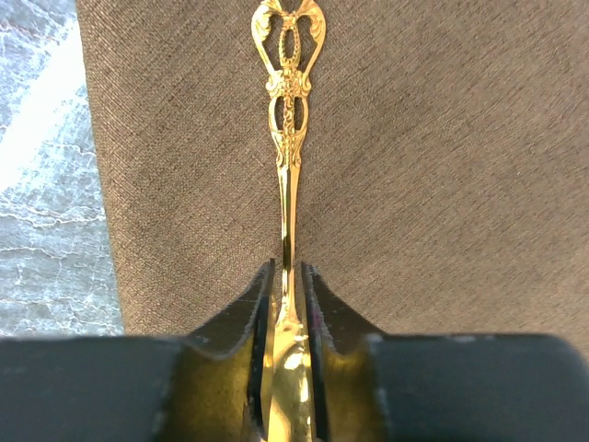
Looking at the point at <400, 213> and the point at <269, 116>, the one further back is the point at <400, 213>.
From the viewpoint of this photo, the point at <176, 79> is 12.8 centimeters away.
Of the point at <44, 190> and the point at <584, 275>, nearest the camera position is the point at <44, 190>.
